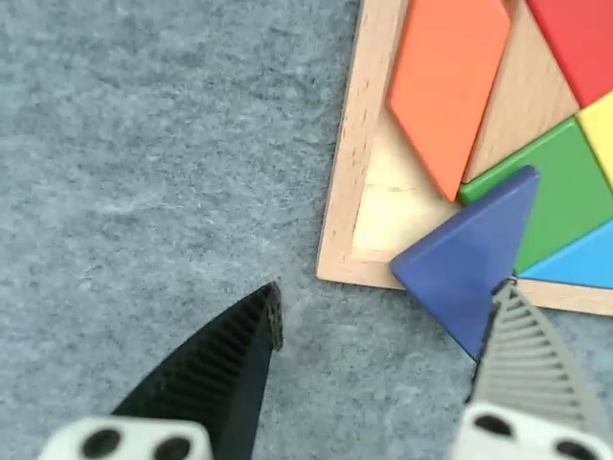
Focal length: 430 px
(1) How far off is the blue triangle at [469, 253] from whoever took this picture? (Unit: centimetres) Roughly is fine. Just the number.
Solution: 12
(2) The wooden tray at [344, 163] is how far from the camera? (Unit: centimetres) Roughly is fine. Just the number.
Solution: 12
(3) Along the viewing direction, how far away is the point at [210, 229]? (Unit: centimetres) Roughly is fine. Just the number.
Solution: 14
